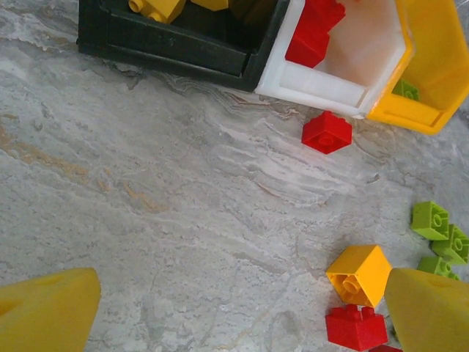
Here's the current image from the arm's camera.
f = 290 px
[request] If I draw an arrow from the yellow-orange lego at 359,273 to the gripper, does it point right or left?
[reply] Left
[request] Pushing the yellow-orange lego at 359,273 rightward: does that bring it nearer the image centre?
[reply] No
